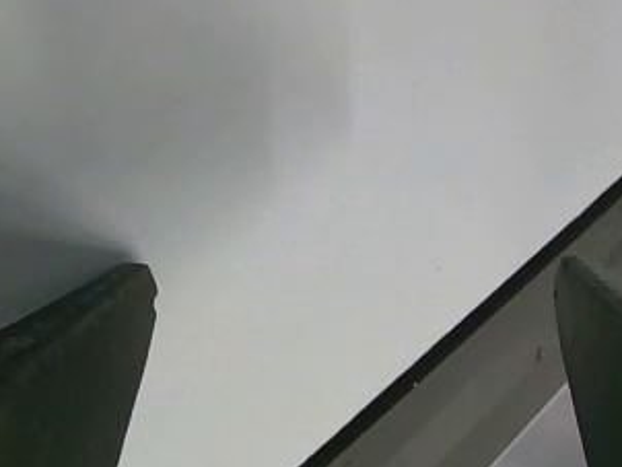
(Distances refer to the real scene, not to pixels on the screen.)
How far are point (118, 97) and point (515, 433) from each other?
1.057 feet

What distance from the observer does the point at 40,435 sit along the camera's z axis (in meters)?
0.106

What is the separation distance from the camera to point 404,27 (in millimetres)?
178

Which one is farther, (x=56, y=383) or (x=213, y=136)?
(x=213, y=136)

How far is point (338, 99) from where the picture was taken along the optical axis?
0.571 ft

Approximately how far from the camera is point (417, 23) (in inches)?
7.10

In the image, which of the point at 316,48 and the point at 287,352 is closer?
the point at 316,48

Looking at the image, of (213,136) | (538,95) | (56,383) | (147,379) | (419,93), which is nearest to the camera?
(56,383)

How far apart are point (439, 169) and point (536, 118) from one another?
51 millimetres

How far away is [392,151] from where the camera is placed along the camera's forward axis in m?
0.200

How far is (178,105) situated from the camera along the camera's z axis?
14.1 centimetres

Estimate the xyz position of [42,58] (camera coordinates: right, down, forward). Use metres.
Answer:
(-0.039, -0.026, 0.118)

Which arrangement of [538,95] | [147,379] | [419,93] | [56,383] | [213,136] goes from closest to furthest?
[56,383]
[213,136]
[147,379]
[419,93]
[538,95]

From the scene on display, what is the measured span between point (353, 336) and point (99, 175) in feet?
0.378

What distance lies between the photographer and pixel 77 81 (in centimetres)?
12.4

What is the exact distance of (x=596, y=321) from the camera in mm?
124

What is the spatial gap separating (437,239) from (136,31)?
138 millimetres

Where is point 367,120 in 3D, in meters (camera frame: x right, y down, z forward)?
(0.013, -0.026, 0.185)

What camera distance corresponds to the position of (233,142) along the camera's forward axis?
15.6cm

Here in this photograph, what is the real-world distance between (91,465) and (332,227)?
89 millimetres

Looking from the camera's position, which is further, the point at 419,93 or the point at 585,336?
the point at 419,93

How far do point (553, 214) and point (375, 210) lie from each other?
12.4cm

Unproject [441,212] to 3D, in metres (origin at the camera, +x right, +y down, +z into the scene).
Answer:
(0.039, -0.006, 0.236)
